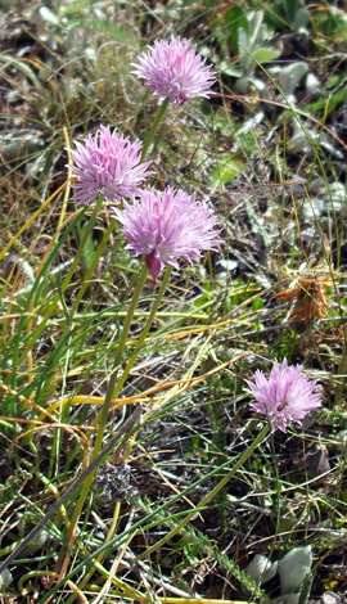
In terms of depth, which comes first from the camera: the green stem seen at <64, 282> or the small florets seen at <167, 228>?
The small florets is closest.
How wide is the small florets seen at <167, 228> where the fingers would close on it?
Probably around 1.3 inches.
